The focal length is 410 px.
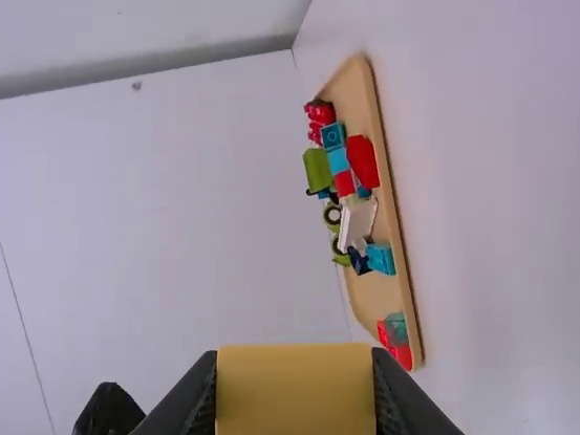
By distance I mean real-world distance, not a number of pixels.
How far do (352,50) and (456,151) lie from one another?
0.23m

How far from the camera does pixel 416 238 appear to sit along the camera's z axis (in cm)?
42.3

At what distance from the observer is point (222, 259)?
0.81 meters

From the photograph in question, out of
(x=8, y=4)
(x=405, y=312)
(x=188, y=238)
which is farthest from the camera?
(x=188, y=238)

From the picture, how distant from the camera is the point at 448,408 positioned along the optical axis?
0.43m

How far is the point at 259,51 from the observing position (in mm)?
831

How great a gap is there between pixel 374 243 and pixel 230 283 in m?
0.37

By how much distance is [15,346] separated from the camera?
0.77 meters

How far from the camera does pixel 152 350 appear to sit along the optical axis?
2.619 ft

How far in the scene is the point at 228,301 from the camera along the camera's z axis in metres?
0.81

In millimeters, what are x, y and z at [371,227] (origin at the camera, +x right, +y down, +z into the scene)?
(106, 14, 533)

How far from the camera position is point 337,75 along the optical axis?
52.8 cm

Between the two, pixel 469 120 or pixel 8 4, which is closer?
pixel 469 120

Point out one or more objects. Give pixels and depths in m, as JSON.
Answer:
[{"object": "tray", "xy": [388, 193], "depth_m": 0.448}, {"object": "brick", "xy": [294, 411], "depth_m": 0.084}]

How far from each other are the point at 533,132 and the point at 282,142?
61.1 centimetres

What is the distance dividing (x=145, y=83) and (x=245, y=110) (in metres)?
0.20

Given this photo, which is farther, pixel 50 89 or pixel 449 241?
pixel 50 89

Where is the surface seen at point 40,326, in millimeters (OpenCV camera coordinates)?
(-472, 206, 774)
